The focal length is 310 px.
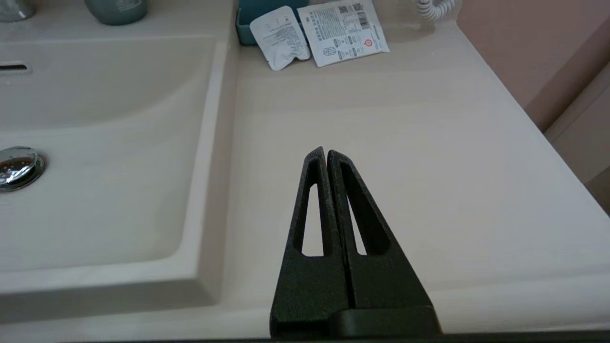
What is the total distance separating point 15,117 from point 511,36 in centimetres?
83.0

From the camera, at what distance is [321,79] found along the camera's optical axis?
420mm

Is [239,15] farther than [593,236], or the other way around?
[239,15]

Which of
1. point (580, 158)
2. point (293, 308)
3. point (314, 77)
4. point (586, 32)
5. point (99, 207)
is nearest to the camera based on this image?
point (293, 308)

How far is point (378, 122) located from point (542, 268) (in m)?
0.216

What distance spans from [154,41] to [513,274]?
47.5cm

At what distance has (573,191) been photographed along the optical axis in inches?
12.03

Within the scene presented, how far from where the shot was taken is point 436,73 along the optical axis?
42.7cm

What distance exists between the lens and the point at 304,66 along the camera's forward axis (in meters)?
0.438

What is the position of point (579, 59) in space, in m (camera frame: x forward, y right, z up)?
(0.614, 0.565, 0.235)

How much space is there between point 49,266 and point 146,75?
0.846ft

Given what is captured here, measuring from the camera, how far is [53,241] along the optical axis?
33.7 centimetres

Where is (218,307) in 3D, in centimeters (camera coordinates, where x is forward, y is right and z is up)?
(24.9, -7.1, -11.0)

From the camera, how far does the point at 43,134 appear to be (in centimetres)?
44.2

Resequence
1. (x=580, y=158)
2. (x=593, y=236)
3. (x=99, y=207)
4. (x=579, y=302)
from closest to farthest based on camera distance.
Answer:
(x=579, y=302) → (x=593, y=236) → (x=99, y=207) → (x=580, y=158)

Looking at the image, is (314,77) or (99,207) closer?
(99,207)

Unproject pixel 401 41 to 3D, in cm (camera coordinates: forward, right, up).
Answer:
(47.5, 15.3, 20.7)

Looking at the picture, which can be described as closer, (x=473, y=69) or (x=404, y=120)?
(x=404, y=120)

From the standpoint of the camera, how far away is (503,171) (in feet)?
1.057

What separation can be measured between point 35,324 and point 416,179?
0.365 metres

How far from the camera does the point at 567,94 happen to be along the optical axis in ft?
2.255

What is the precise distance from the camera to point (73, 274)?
215mm

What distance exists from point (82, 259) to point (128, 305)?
12.5cm
